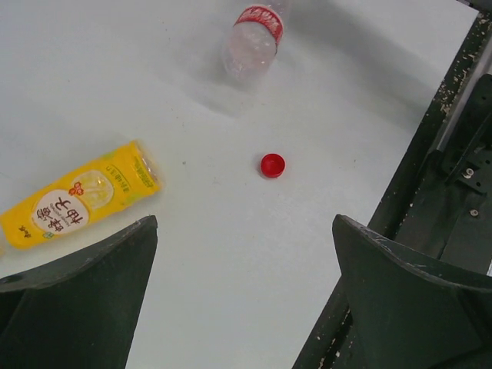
Prompt: If I push the yellow bottle @ (x=106, y=184) from its left side, will it move toward the centre or away from the centre of the photo?
Response: toward the centre

Prompt: If a text caption were centered exactly between the yellow bottle @ (x=106, y=184) and the red cap @ (x=272, y=163), on which side of the caption would the yellow bottle @ (x=106, y=184) be: left or right?
Response: left

